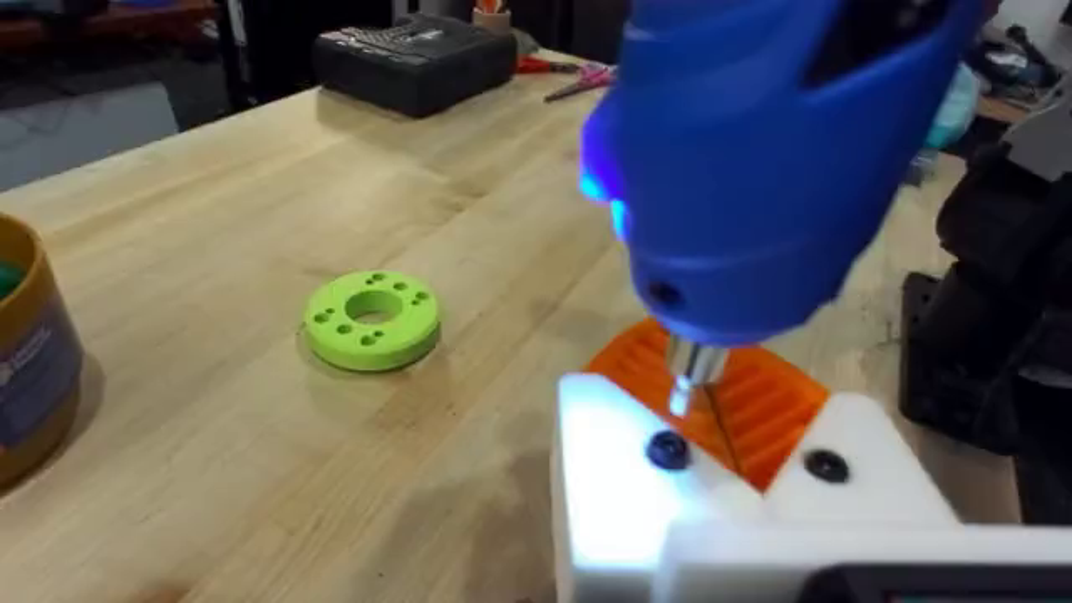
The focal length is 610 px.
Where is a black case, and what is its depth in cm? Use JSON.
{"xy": [416, 61], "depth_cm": 70.0}
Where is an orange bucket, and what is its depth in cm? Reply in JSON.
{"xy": [25, 360], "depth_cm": 27.9}
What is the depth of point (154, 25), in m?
1.31
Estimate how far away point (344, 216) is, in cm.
53.1
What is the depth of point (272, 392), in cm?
36.6
